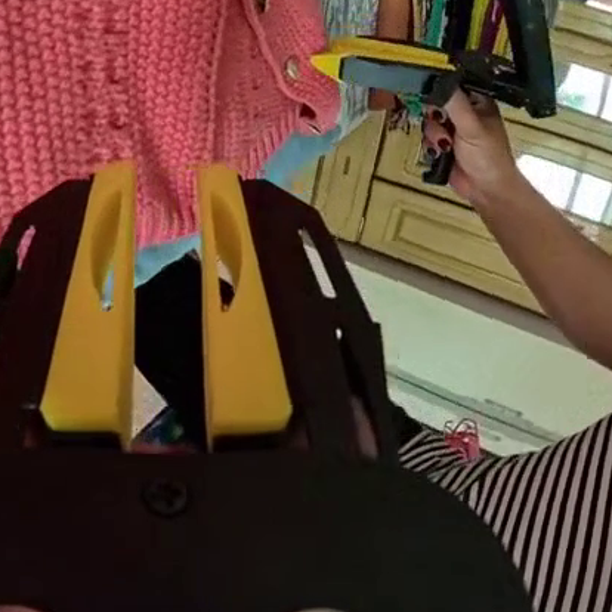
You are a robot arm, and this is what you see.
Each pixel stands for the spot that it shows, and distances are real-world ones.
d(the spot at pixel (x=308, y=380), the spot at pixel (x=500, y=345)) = 2497 millimetres
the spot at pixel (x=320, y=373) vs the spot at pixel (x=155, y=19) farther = The spot at pixel (x=155, y=19)
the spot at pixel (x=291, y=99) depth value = 384 millimetres
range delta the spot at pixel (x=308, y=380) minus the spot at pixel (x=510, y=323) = -2121 millimetres
